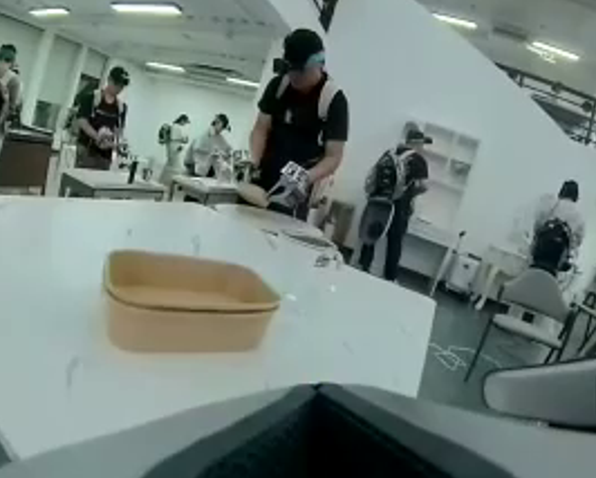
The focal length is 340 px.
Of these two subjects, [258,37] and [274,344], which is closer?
[274,344]

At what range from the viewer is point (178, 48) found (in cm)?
483.7

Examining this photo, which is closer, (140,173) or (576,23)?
(140,173)

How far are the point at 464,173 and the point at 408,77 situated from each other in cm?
137.6

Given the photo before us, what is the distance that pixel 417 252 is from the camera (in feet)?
13.119

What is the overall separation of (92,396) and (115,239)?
1.162 ft

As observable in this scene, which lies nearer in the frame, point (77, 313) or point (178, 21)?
point (77, 313)

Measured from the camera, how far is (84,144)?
8.679 ft

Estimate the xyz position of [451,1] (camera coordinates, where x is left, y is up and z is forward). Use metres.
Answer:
(-3.414, 5.293, 6.174)

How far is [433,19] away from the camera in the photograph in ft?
12.124

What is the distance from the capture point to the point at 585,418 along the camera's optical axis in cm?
13.4

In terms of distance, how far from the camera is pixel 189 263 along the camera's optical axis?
379 millimetres

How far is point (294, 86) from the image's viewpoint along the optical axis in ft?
5.035

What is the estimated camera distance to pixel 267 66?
139.17 inches

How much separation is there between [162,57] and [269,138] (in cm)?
454.1

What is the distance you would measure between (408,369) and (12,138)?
430.8 cm

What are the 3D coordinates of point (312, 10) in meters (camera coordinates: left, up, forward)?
(-0.164, 2.713, 3.535)

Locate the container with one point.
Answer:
[187, 301]
